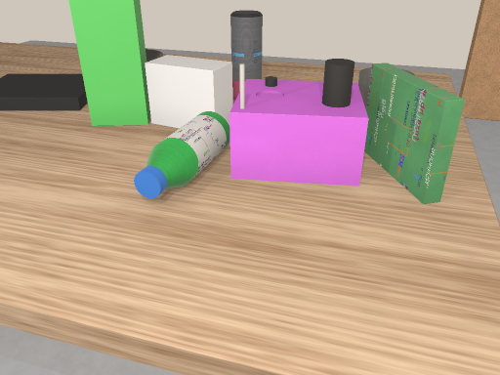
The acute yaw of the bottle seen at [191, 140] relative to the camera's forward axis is 21 degrees.
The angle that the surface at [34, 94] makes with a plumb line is 88 degrees.
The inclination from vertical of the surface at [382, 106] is 0 degrees.
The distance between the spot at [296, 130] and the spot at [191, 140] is 11.2 cm.
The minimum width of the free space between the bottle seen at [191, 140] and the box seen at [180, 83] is 4.8 cm.
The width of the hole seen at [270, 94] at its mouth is 3.4 cm.
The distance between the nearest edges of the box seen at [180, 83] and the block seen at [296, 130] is 3.8 cm.
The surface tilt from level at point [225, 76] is 90 degrees.
